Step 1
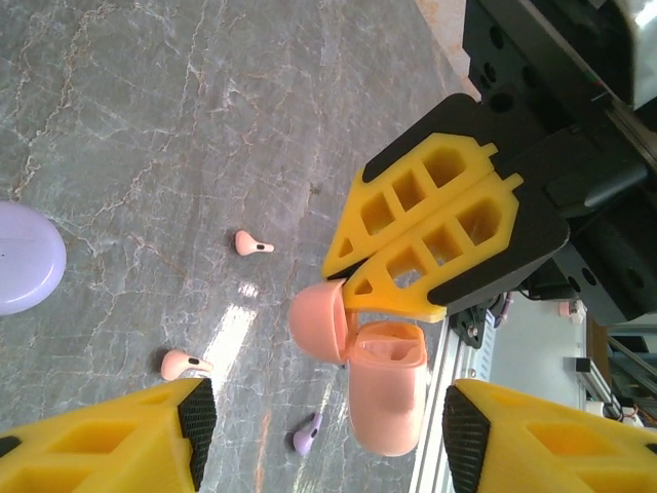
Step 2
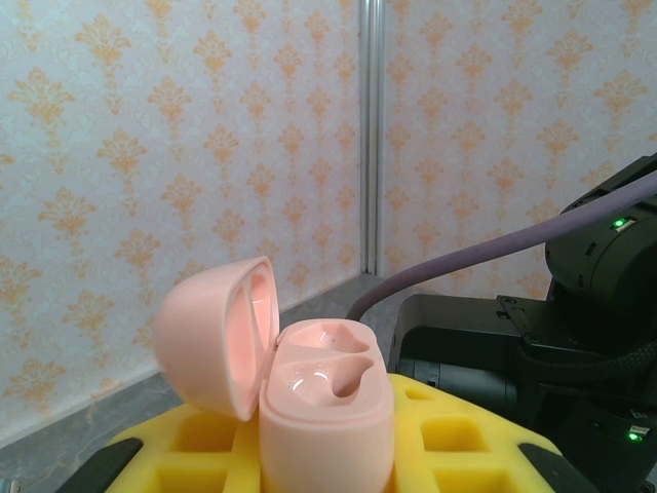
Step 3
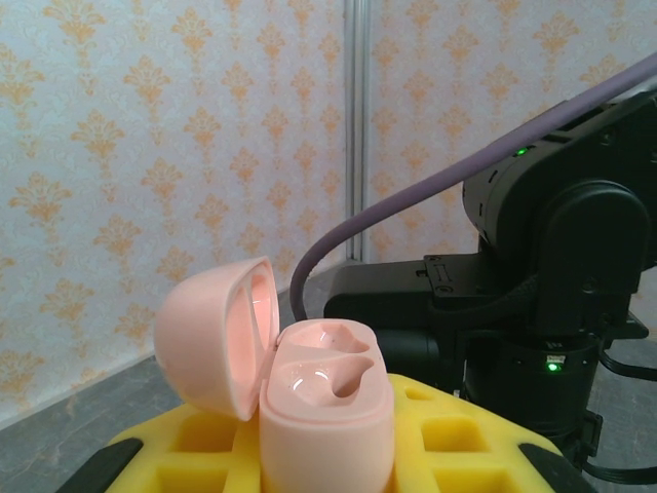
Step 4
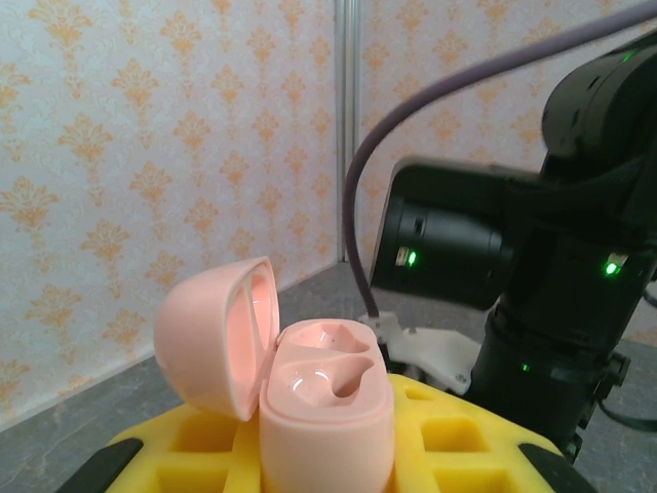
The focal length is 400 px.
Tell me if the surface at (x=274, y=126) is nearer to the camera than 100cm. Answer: Yes.
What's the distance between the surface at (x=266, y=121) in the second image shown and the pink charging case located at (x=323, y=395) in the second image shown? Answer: 63.1cm.
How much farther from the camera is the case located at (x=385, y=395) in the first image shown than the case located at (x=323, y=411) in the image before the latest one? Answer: 4.3cm.
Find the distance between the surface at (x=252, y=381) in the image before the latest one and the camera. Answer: 6.5cm.
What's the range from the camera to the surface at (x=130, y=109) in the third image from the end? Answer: 49.1cm.
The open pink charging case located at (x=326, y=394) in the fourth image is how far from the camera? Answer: 6.5cm.
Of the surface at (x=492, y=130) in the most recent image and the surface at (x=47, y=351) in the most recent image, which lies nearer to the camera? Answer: The surface at (x=47, y=351) in the most recent image.
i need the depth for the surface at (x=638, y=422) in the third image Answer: 41.0cm.
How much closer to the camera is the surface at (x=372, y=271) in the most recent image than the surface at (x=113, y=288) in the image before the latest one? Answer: 32.4cm.
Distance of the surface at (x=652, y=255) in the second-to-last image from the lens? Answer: 14.0cm.
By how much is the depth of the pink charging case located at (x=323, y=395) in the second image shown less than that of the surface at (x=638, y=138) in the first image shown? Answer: 3.2cm.
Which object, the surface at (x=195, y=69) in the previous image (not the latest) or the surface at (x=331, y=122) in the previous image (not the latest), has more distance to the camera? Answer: The surface at (x=331, y=122) in the previous image (not the latest).
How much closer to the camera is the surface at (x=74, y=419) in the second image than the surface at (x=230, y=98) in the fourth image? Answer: 15.7cm.
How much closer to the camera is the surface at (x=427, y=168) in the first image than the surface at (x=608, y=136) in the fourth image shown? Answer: 3.5cm.
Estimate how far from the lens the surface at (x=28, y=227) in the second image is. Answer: 43.3cm.
